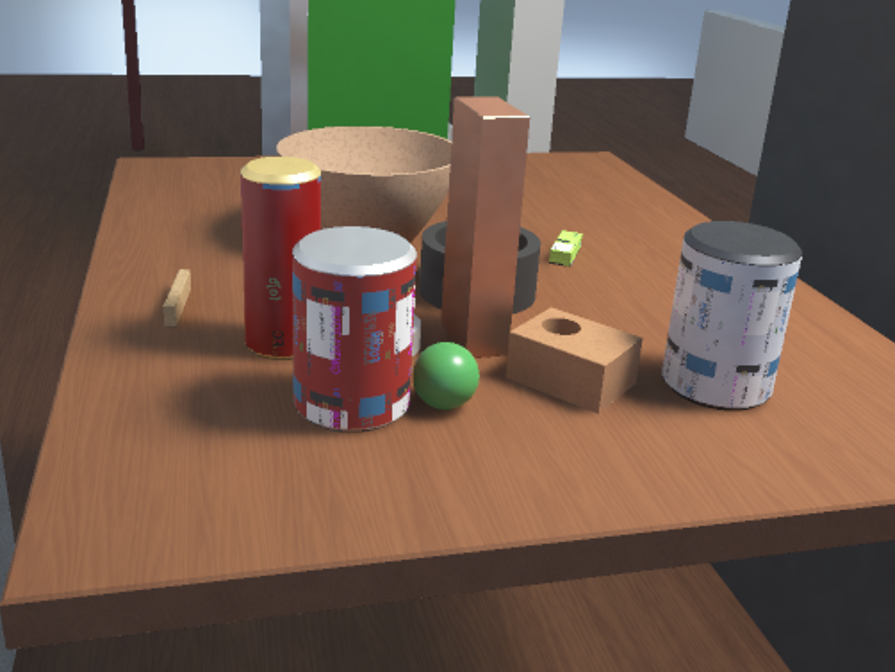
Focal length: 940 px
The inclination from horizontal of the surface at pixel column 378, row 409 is 90°.
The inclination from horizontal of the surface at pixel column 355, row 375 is 90°.
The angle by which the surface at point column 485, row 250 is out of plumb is 0°.
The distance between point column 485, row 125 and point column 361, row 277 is 6 inches.
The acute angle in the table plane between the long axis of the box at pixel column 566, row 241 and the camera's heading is 16°.
